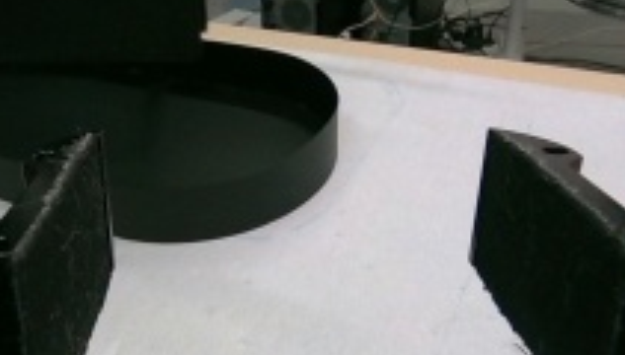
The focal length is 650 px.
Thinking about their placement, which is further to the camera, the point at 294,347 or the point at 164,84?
the point at 164,84

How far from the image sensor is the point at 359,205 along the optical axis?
30.4 cm

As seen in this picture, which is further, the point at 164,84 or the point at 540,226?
the point at 164,84

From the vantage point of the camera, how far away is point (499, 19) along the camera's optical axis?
81.68 inches

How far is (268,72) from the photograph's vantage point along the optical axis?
1.278 ft

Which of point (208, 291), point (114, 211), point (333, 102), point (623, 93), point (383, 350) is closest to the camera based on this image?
point (383, 350)

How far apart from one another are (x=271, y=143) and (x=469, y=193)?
0.108 m

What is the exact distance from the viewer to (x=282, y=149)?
1.141 ft

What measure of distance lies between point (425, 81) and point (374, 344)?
223 millimetres

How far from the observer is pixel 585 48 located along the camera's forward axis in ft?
6.597

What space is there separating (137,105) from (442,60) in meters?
0.215

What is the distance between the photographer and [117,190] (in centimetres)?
27.1

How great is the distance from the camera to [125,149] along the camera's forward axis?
352 millimetres

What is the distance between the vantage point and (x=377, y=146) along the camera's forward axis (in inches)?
13.76

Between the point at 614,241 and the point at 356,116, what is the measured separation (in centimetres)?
30.2

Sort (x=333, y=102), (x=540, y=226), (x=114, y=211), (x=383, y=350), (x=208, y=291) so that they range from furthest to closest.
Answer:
(x=333, y=102) → (x=114, y=211) → (x=208, y=291) → (x=383, y=350) → (x=540, y=226)

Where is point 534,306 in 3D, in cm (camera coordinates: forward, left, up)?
(9.8, -3.3, -1.9)

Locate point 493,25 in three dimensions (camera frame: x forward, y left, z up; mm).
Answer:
(2098, -552, 471)

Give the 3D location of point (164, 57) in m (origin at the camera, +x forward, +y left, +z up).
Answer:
(0.304, 0.071, 0.057)

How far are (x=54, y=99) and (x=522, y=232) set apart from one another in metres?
0.374

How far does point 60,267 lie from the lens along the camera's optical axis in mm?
81

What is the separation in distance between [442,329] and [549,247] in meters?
0.152

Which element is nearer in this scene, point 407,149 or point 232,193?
point 232,193
